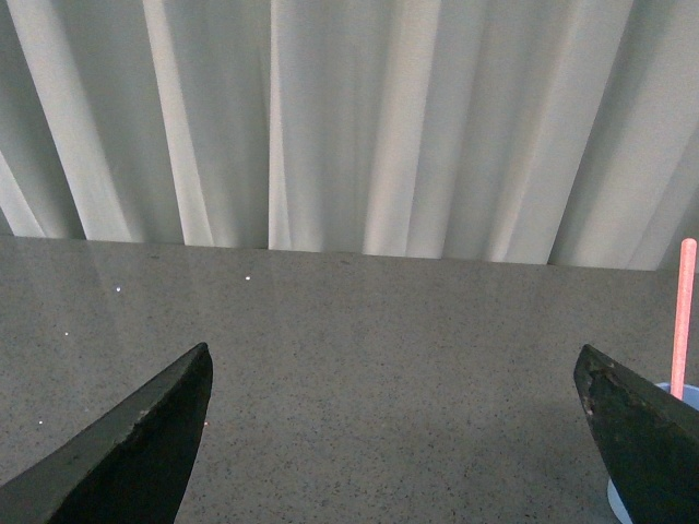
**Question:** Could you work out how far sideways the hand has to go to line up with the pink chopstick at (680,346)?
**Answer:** 21.7cm right or so.

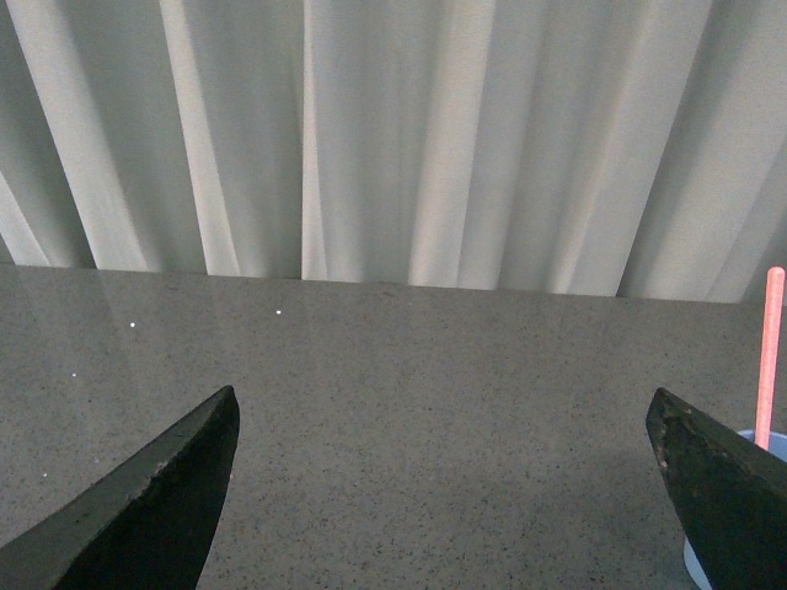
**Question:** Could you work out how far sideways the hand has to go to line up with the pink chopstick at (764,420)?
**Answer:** 22.1cm right or so.

